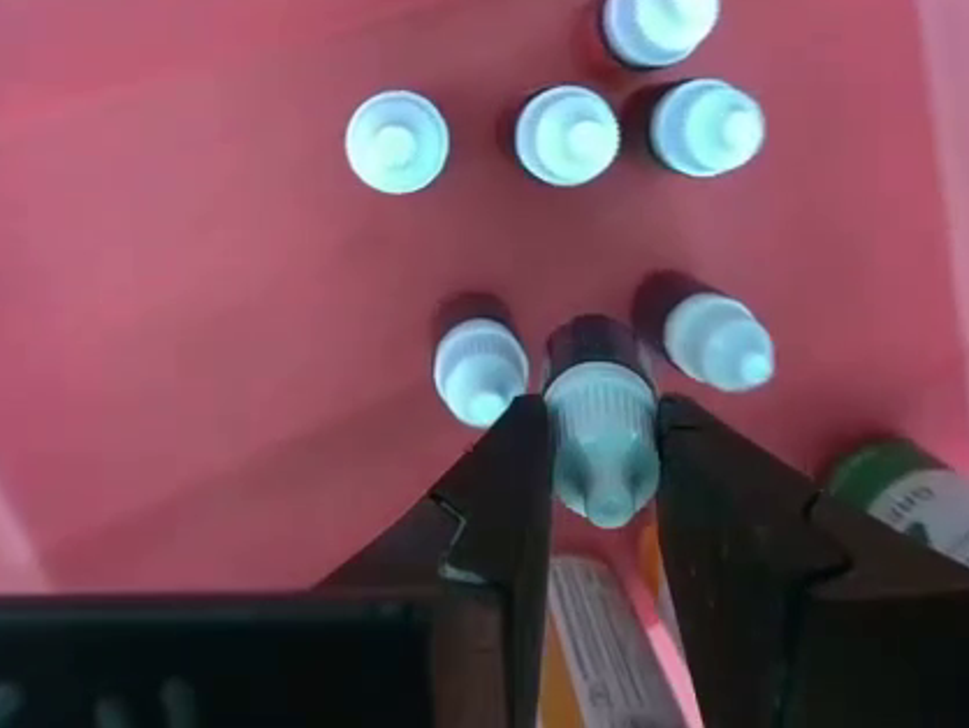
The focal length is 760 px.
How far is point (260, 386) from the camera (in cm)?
17.1
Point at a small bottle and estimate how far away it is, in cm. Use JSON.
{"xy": [395, 128], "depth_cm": 11.8}
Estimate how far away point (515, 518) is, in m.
0.07
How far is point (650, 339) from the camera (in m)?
0.18
